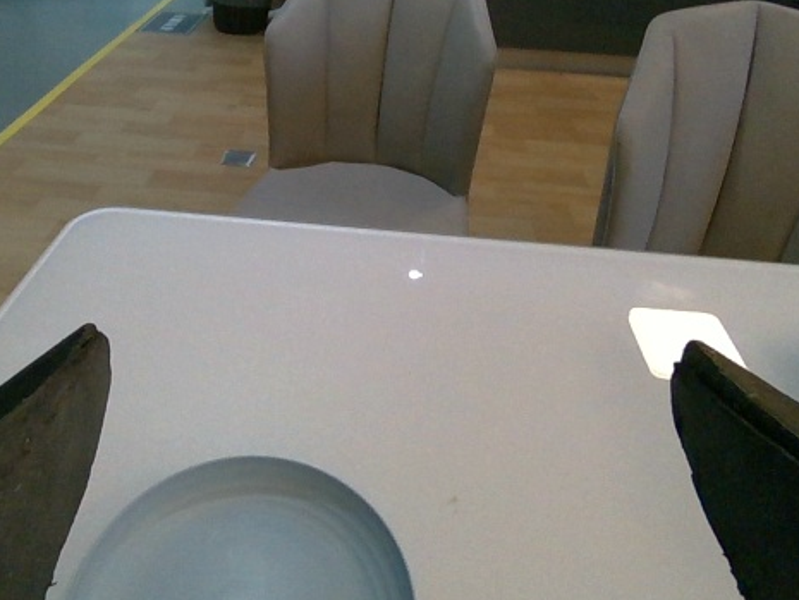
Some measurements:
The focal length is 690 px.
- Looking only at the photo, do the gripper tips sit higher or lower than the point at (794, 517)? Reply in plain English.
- In the photo, the gripper tips appear higher than the point at (794, 517).
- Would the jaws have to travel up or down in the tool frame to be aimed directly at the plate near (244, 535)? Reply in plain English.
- To aim directly at the plate near (244, 535), the end effector must shift, in its own frame, down.
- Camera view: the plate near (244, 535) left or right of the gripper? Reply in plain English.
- With respect to the fingers, the plate is located on the left.
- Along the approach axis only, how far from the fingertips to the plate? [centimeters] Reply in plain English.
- To be level with the plate, the gripper must still advance 20.4 centimetres.
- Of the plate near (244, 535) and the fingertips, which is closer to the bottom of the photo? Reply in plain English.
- The plate near (244, 535) is closer to the bottom edge than the fingertips.
